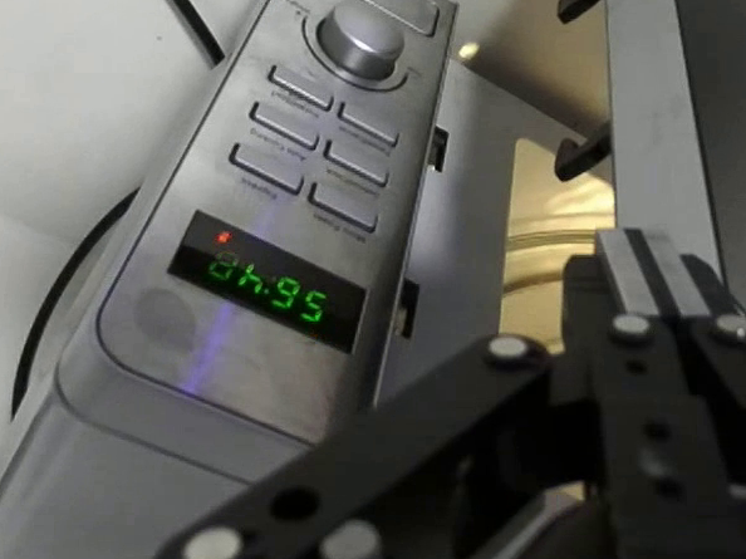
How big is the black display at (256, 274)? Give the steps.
Physical span ≈ 5.4 cm
Opposite edges: (182, 240), (358, 321)
Span in the image = √((358 − 182)² + (321 − 240)²) = 194 px
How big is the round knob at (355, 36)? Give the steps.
Physical span ≈ 3.1 cm
Opposite edges: (321, 20), (398, 58)
Span in the image = √((398 − 321)² + (58 − 20)²) = 86 px
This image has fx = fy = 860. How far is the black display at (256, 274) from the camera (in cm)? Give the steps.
Depth = focal length × physical span / span in the image = 860 × 5.4 / 194 = 23.9 cm
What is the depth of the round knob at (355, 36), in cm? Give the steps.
Depth = focal length × physical span / span in the image = 860 × 3.1 / 86 = 31.0 cm
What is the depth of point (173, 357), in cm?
21.1
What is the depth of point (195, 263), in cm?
23.2
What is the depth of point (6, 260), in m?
0.531
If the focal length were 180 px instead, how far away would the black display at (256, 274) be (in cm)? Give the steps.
Depth = focal length × physical span / span in the image = 180 × 5.4 / 194 = 5.0 cm
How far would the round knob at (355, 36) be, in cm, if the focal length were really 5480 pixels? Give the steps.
Depth = focal length × physical span / span in the image = 5480 × 3.1 / 86 = 197.5 cm
